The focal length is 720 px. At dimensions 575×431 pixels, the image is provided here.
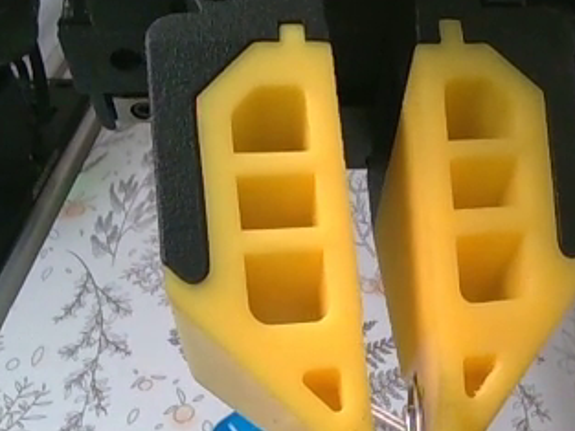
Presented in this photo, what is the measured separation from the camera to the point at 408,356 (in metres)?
0.12

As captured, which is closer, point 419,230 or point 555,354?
point 419,230

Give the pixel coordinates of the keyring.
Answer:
(412,413)

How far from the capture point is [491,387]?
0.10 m

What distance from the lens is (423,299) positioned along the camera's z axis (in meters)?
0.10

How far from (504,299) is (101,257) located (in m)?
0.34

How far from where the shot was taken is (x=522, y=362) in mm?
99

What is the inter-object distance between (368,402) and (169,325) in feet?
0.96

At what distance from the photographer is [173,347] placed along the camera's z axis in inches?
14.47

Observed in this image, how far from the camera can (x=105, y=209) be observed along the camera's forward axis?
448 mm

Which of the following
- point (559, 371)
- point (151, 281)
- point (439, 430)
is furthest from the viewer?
point (151, 281)

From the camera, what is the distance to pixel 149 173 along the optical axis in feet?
1.54

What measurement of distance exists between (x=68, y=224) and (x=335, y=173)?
36.3 centimetres

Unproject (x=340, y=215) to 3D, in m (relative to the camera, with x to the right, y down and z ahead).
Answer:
(0.008, 0.000, 0.101)

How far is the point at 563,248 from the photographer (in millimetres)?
102

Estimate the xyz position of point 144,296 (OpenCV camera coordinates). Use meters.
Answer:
(-0.074, 0.042, 0.395)

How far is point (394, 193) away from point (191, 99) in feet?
0.13

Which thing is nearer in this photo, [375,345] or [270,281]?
[270,281]
